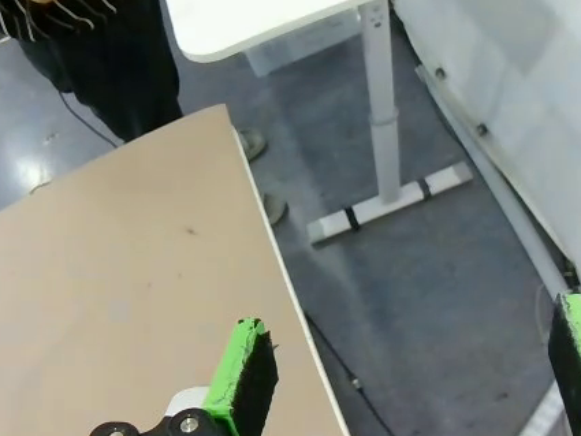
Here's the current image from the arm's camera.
The 3D distance between the spot at (295, 375) and the spot at (309, 360) comes to 1.7 centimetres.
The spot at (458, 366) is at a depth of 111.7 centimetres.
The distance from the spot at (37, 294) to the spot at (315, 4) is 46.1 centimetres.
The camera sees the spot at (108, 319) at a depth of 45.3 centimetres.
